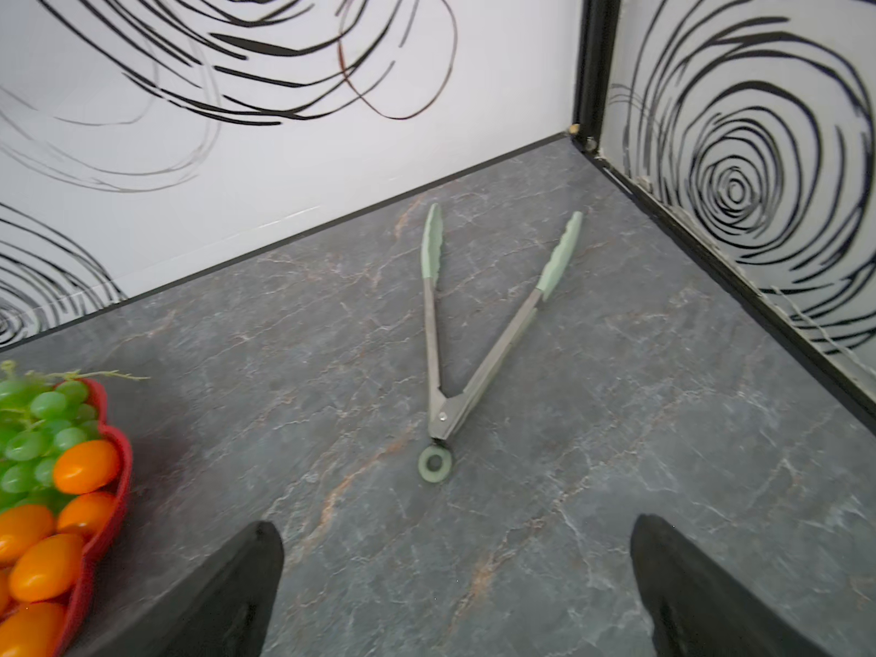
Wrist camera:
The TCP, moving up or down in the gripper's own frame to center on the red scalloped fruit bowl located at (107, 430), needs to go 89 millimeters down.
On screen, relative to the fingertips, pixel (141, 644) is lower.
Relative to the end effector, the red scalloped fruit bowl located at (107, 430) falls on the left.
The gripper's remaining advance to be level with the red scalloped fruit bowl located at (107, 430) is 138 millimeters.
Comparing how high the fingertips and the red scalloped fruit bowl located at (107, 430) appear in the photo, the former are lower.
